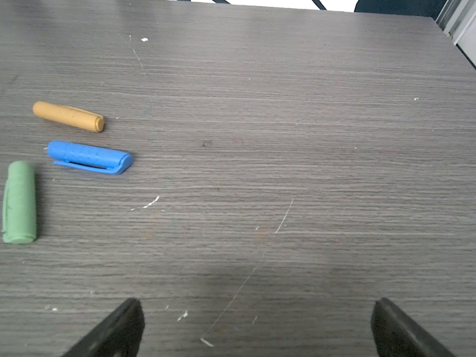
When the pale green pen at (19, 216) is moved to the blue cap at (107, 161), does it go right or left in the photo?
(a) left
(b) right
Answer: (b) right
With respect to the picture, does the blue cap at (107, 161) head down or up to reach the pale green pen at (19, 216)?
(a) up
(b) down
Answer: (b) down
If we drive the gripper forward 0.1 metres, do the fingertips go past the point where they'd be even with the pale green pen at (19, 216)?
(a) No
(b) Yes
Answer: (b) Yes
